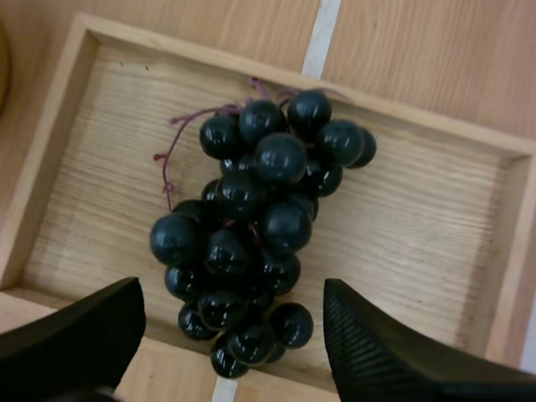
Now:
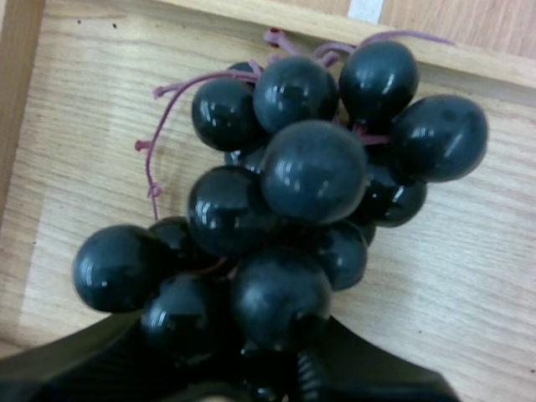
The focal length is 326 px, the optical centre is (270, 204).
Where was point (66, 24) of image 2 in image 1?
[112, 65]
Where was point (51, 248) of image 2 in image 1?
[85, 219]
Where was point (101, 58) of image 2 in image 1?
[135, 88]
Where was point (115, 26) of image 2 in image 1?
[146, 68]
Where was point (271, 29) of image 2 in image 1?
[252, 78]
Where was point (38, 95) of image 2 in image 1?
[86, 111]
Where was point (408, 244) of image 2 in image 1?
[340, 217]
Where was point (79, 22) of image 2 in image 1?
[122, 64]
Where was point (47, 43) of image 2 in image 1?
[96, 77]
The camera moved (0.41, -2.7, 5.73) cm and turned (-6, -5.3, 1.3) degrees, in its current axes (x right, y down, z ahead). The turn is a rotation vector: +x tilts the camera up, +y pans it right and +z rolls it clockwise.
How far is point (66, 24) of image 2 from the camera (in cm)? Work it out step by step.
Match in image 1: (112, 65)
Lens distortion: small
Corrected for the turn = (112, 65) rotated by (6, 5.3, -1.3) degrees = (137, 33)
Disparity in x = 137 − 66 = 71 px
Pixels from centre = 137 − 270 = -133 px
Depth = (focal length × move right − pixels from centre × move ahead) / disparity = (326 × 0.41 − (-133) × 5.73) / 71 = (133.66 − (-762.09)) / 71 = 895.75 / 71 = 12.6 cm
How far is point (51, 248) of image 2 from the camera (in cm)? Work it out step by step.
Match in image 1: (85, 219)
Lens distortion: small
Corrected for the turn = (85, 219) rotated by (6, 5.3, -1.3) degrees = (123, 189)
Disparity in x = 123 − 51 = 72 px
Pixels from centre = 123 − 270 = -147 px
Depth = (focal length × move right − pixels from centre × move ahead) / disparity = (326 × 0.41 − (-147) × 5.73) / 72 = (133.66 − (-842.31)) / 72 = 975.97 / 72 = 13.6 cm
